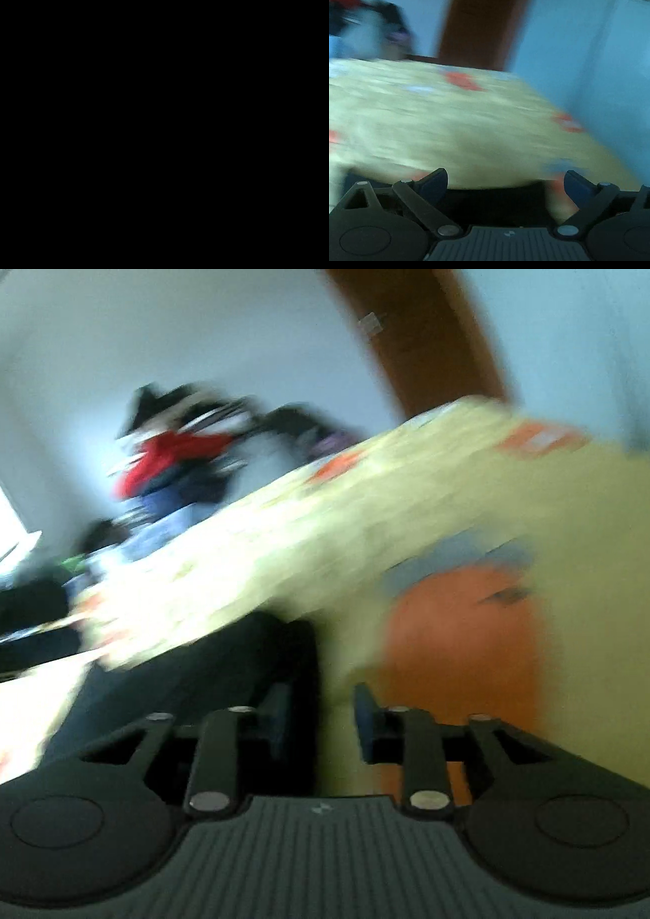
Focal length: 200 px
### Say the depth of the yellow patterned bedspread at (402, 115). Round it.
roughly 35 centimeters

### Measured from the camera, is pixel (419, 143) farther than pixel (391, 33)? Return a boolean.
false

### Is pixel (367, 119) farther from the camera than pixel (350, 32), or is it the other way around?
pixel (350, 32)

